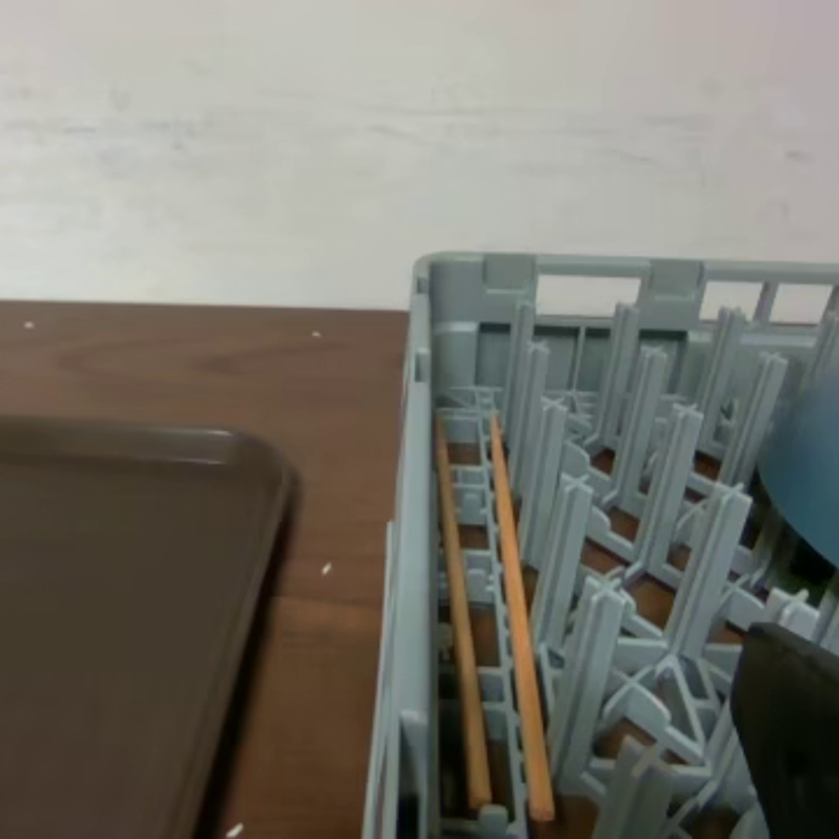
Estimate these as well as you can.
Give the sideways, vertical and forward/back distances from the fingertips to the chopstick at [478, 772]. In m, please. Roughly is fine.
0.04 m to the right; 0.13 m down; 0.10 m forward

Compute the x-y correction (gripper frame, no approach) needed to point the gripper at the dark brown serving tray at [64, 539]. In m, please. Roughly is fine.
0.14 m to the left; 0.14 m down

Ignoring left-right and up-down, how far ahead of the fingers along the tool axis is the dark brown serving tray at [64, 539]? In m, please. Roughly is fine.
0.24 m

